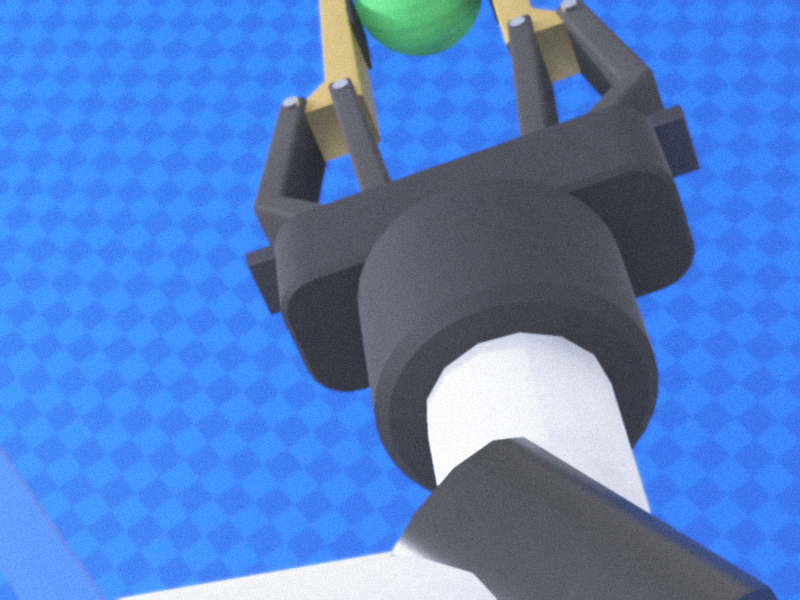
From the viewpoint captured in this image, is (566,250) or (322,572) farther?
(566,250)

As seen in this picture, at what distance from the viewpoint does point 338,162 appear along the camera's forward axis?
195.9cm

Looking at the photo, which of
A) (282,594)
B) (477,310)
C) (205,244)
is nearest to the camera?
(282,594)

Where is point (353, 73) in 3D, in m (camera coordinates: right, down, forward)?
(-0.013, -0.065, 0.574)

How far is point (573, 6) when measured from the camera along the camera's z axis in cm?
55.6

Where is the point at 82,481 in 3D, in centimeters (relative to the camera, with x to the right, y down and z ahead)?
(-28.5, 16.3, 180.3)

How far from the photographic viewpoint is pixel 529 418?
16.44 inches

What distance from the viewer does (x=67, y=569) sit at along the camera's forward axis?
0.619 metres

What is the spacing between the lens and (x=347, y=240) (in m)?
0.491

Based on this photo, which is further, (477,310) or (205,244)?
(205,244)

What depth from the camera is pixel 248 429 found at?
1.801 m

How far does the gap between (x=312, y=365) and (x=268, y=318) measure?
137.0 centimetres

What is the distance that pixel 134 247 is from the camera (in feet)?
6.387

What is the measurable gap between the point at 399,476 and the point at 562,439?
1.338 meters

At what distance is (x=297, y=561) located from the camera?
67.51 inches

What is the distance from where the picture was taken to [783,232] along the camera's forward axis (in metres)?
1.813

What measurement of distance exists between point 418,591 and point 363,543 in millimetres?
1346

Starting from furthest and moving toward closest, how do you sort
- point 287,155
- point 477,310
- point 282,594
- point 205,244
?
point 205,244 → point 287,155 → point 477,310 → point 282,594

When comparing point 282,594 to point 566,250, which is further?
point 566,250

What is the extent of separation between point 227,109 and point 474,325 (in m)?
1.612

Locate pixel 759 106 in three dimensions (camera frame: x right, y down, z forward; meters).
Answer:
(0.340, -0.183, 1.900)

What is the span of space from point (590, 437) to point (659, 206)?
0.089 metres

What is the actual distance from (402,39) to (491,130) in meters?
1.344
